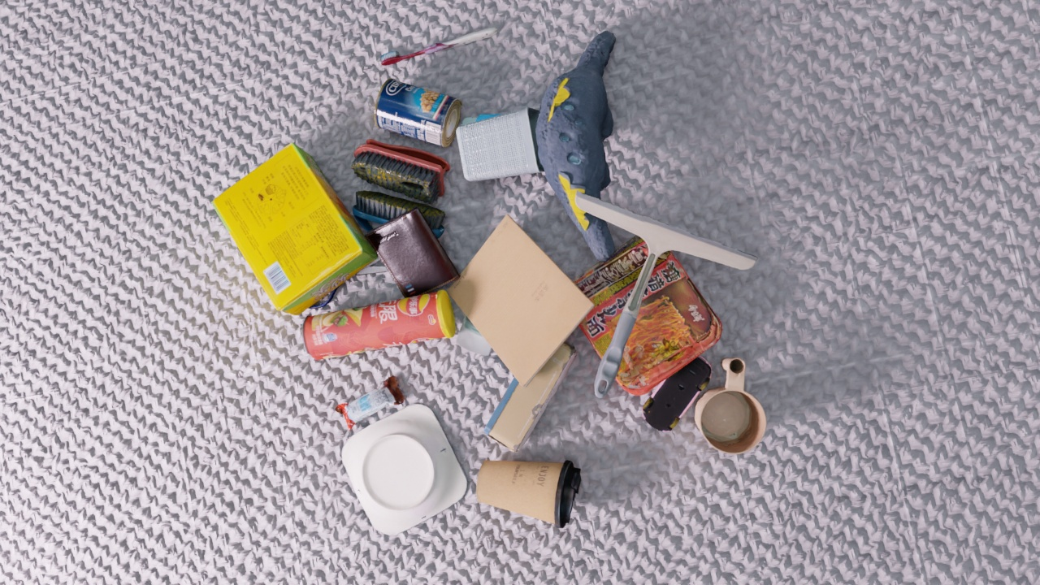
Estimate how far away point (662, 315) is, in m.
1.004
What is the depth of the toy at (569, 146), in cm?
103.4
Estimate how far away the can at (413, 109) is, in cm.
110.8
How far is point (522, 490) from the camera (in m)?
1.002
